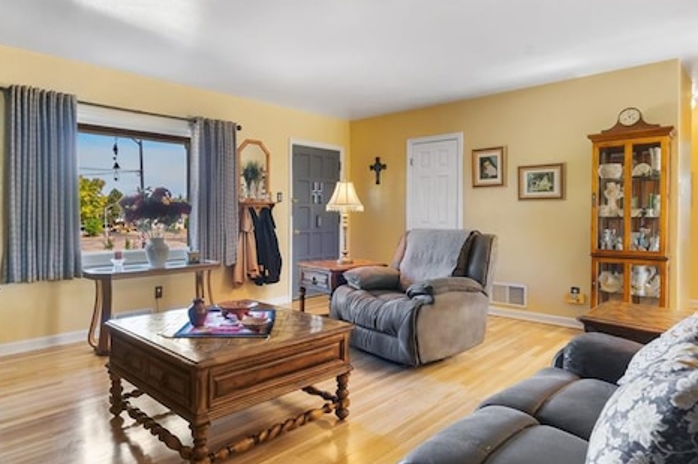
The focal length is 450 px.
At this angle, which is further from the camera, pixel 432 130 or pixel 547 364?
pixel 432 130

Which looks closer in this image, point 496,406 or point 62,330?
point 496,406

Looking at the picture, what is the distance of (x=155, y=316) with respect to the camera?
2510 mm

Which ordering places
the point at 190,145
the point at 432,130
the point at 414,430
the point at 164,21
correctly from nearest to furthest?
the point at 414,430 < the point at 164,21 < the point at 190,145 < the point at 432,130

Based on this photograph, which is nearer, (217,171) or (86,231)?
(86,231)

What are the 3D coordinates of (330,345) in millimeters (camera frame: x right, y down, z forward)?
(-109, 607, 2404)

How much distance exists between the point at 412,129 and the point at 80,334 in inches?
173

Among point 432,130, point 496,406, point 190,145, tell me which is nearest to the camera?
point 496,406

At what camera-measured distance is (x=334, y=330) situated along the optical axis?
239cm

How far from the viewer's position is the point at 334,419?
2.46 metres

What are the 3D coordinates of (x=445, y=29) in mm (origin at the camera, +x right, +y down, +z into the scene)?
(677, -1455, 3314)

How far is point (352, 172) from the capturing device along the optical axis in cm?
649

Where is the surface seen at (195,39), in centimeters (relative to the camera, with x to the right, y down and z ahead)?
(-117, -146, 330)

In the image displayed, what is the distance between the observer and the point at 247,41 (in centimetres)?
337

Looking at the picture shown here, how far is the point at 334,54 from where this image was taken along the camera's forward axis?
3752 mm

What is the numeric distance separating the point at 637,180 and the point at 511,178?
44.3 inches

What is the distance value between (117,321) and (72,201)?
69.7 inches

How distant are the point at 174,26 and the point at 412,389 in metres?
2.96

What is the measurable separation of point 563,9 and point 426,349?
2438mm

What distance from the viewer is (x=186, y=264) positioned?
13.6 ft

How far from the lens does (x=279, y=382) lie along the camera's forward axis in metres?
2.13

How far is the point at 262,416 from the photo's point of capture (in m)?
2.46

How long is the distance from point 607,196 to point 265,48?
335 cm
